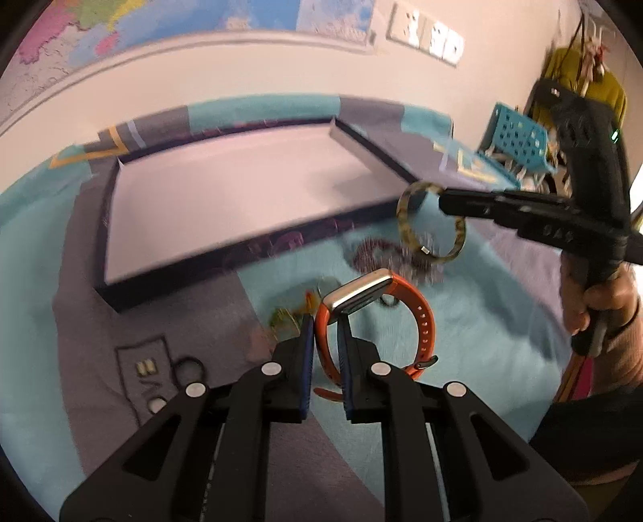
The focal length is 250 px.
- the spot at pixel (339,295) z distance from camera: 11.6 cm.
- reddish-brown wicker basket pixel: Not in view.
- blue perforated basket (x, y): (518,140)
